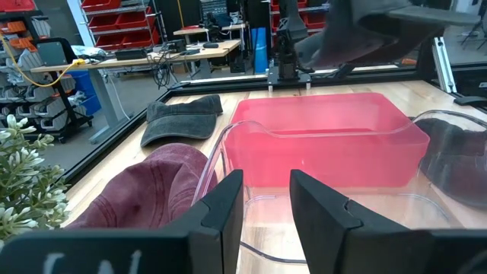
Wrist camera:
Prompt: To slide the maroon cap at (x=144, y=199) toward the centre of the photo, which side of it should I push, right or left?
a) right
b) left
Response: b

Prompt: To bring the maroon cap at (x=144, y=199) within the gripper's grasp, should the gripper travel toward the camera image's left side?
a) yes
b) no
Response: a

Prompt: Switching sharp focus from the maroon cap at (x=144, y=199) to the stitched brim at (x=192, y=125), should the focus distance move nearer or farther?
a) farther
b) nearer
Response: a

